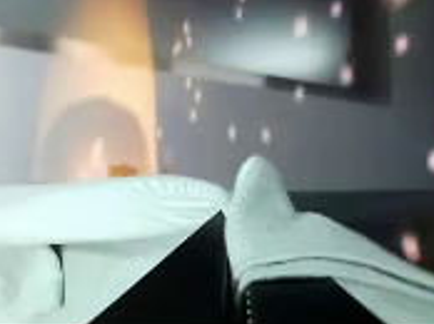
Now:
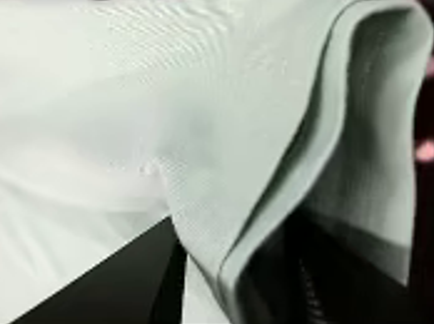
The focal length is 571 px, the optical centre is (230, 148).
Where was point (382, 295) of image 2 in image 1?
on the gripper
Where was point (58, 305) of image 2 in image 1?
moved
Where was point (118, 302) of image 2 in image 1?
on the gripper
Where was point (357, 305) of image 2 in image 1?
on the gripper
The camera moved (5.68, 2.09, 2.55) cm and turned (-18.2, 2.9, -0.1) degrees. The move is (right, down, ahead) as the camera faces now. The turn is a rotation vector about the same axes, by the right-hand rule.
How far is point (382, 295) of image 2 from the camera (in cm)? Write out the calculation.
In image 1: it moves with the camera, so can't triangulate
Estimated depth ≈ 13.6 cm
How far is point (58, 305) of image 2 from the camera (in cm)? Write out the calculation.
In image 1: it moved, so can't triangulate
Estimated depth ≈ 13.0 cm
